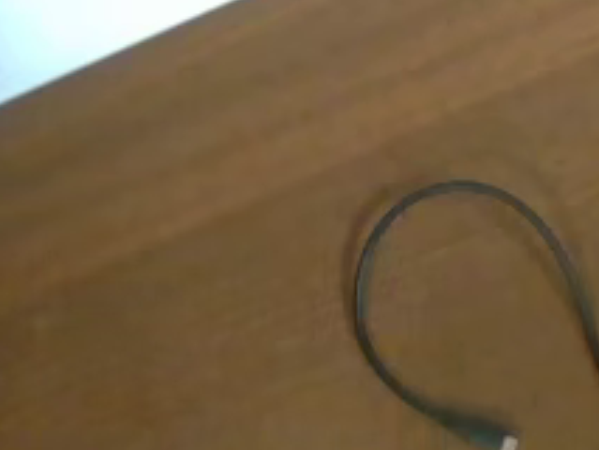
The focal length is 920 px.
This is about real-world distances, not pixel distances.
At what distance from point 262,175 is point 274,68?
0.252 feet

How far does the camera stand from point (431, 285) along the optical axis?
547mm

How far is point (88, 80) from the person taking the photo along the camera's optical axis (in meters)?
0.670

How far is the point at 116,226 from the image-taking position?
627mm

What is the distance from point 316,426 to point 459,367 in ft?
0.300

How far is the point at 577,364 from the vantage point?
50.5 centimetres

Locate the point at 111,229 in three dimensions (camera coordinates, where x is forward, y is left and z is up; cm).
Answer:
(62.8, 12.0, -0.3)

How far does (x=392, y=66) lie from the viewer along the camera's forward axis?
59.9cm

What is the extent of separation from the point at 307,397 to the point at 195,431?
0.072 m

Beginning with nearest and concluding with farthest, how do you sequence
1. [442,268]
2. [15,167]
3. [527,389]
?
[527,389]
[442,268]
[15,167]

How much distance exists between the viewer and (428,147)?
0.574 meters

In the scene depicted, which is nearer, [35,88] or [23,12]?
[23,12]

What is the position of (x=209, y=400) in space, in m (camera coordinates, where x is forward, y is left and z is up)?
(0.570, 0.052, -0.106)

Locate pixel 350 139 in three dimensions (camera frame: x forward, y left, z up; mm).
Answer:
(593, -34, 55)

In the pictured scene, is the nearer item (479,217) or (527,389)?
(527,389)

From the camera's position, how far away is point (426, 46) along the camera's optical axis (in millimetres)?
596

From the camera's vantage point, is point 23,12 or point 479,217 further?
point 23,12

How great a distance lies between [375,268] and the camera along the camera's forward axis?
56.1cm

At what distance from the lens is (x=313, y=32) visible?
625 mm

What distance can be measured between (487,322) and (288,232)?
0.140 m

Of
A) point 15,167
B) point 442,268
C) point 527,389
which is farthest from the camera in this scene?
point 15,167

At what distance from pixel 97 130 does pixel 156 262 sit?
0.360 feet

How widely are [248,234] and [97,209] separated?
0.362 ft
